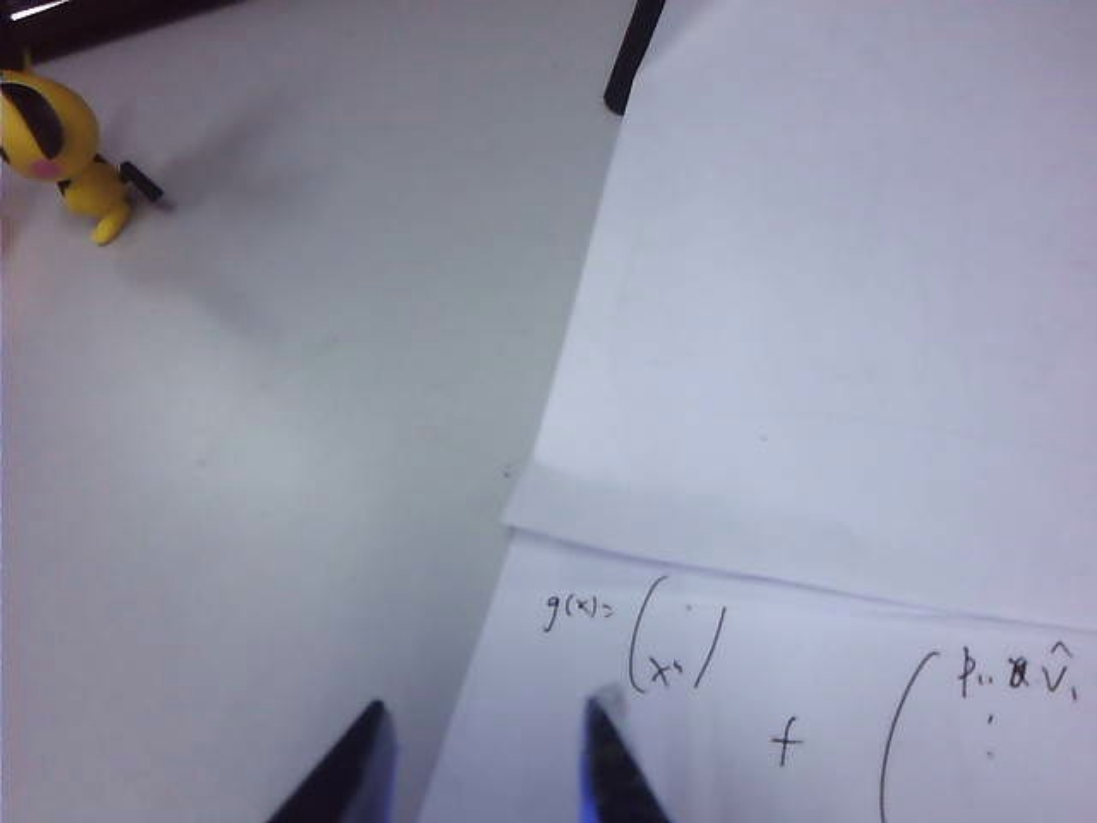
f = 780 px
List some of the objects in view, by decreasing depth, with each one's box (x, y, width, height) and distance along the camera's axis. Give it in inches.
yellow toy figurine: [0, 69, 163, 176]; 8.8 in
white paper sheet: [509, 0, 588, 628]; 6.8 in
white paper sheet: [420, 535, 677, 288]; 5.3 in

